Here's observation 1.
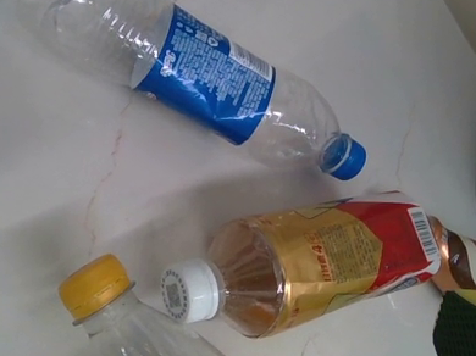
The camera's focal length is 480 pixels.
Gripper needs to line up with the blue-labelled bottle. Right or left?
left

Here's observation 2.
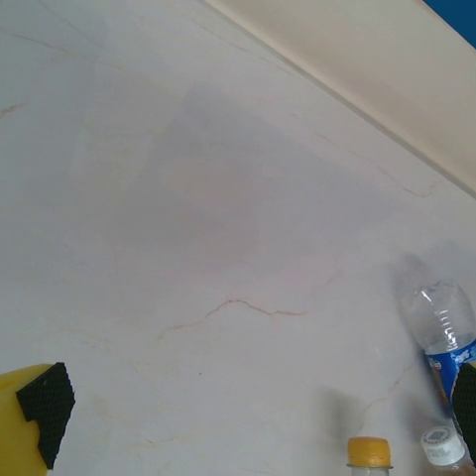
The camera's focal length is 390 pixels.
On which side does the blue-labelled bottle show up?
right

